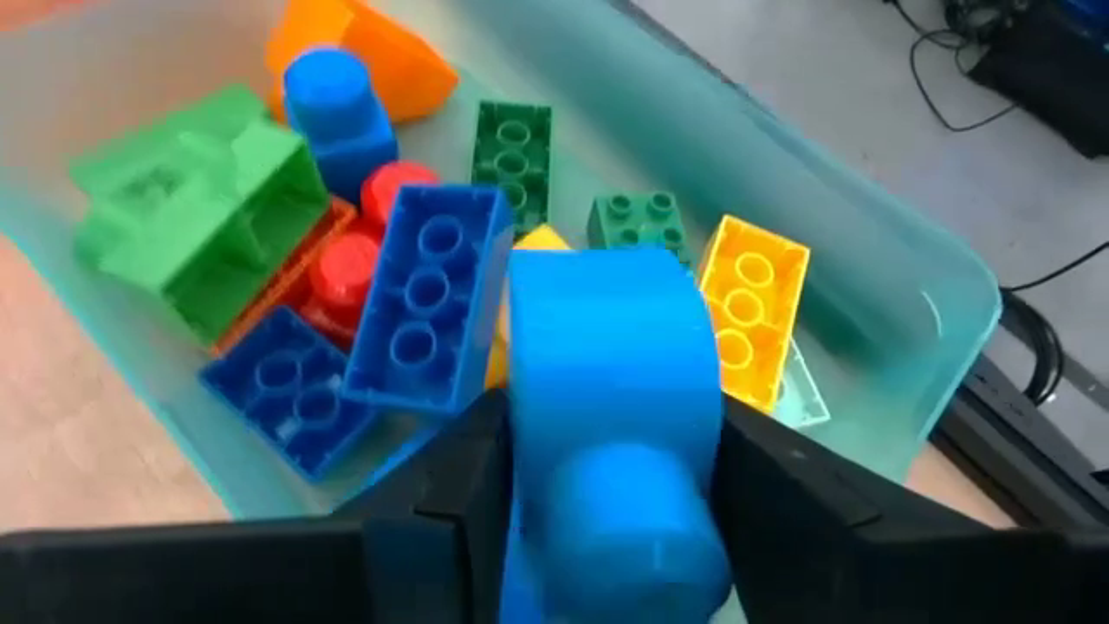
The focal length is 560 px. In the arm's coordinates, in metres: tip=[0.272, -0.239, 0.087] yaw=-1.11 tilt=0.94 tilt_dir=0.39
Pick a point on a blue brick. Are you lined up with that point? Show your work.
Blue brick: at (610, 408)
Where the gripper would land if lowered vertically: (611, 411)
Offset right in the image ~ -0.005 m
Offset up in the image ~ -0.010 m
Image right, in the arm's axes = (cos(yaw), sin(yaw)) = (cos(-1.11), sin(-1.11)) = (0.445, -0.896)
Image up, in the arm's axes = (-sin(yaw), cos(yaw)) = (0.896, 0.445)
Move = offset right * image right + offset up * image up = -0.005 * (0.445, -0.896) + (-0.010) * (0.896, 0.445) = (-0.011, 0.000) m
Target = tip + move = (0.272, -0.239) + (-0.011, 0.000) = (0.261, -0.239) m
Length of the move = sqrt((-0.011)**2 + 0.000**2) = 0.011 m
Lined up (within 0.02 m)? 0.011 < 0.02, so yes
